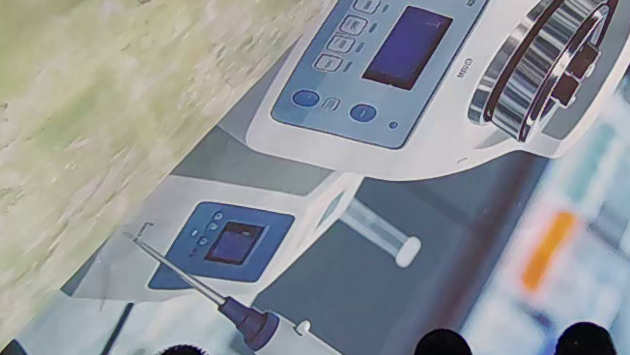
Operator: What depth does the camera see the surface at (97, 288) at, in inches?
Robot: 23.2 in from the camera.
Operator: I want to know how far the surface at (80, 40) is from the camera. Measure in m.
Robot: It's 0.281 m away.
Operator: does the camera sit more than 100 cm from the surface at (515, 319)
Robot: no
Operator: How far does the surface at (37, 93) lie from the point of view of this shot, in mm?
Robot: 282 mm or so.
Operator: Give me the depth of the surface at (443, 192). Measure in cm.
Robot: Roughly 62.9 cm.
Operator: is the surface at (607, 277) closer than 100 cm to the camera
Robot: yes
